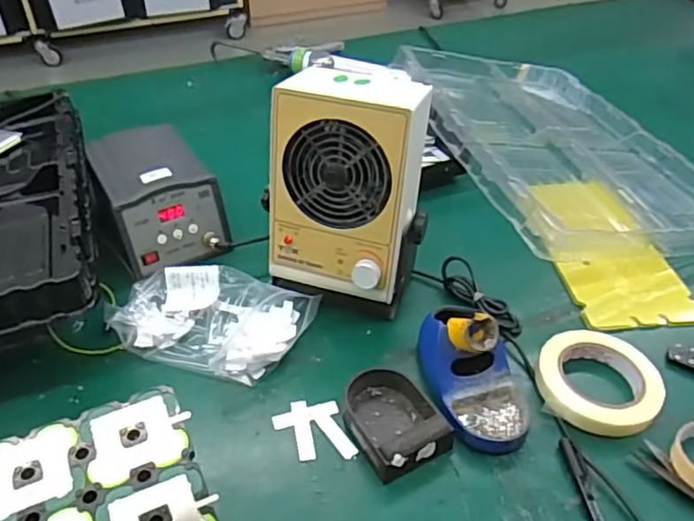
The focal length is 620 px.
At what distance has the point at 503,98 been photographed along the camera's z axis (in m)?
0.954

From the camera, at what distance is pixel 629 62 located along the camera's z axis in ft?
4.242

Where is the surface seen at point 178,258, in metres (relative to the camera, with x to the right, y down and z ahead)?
(-0.209, -0.003, 0.755)

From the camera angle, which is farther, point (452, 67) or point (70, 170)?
point (452, 67)

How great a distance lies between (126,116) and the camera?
992 millimetres

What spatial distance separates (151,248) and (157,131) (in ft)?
0.589

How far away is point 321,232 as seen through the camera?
639mm

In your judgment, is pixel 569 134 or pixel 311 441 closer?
pixel 311 441

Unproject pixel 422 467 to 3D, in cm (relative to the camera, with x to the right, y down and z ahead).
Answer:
(6.9, 18.9, 56.4)

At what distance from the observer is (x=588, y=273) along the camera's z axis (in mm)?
758

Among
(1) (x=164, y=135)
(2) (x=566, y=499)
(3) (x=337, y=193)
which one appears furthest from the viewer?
(1) (x=164, y=135)

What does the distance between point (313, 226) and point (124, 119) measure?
515 millimetres

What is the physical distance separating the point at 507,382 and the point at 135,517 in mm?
367

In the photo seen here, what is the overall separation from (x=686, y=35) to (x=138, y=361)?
125.7 cm

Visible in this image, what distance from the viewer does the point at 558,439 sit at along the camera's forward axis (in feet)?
1.895

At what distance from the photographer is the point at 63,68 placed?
2605mm

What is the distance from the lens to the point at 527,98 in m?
0.932

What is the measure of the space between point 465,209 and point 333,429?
400 mm

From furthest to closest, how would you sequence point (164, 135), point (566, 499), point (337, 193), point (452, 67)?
point (452, 67)
point (164, 135)
point (337, 193)
point (566, 499)

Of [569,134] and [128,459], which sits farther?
[569,134]

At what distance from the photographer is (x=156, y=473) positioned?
0.402 meters

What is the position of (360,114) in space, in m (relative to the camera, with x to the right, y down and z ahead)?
(0.012, -0.135, 0.572)

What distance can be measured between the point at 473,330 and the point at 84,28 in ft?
8.140
